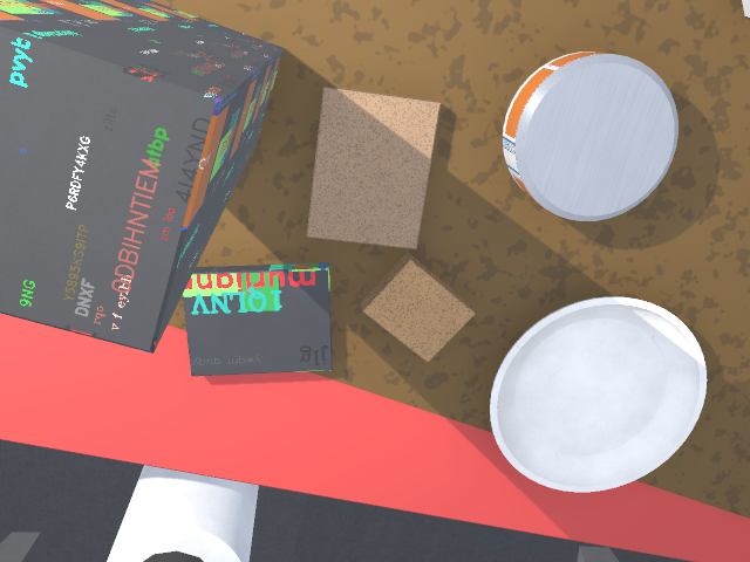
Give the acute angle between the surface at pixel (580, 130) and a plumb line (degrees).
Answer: 90
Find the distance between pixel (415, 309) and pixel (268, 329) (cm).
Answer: 8.4
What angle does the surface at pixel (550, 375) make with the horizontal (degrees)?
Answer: 0
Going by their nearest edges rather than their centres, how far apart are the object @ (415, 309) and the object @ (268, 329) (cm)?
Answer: 1.8
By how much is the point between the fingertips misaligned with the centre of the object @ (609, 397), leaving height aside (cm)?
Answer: 22.6
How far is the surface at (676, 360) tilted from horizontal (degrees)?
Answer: 31
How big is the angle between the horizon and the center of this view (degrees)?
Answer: 69
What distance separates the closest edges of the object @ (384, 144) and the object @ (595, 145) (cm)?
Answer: 3.7
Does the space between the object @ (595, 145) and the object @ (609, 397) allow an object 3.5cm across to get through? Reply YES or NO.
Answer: YES.
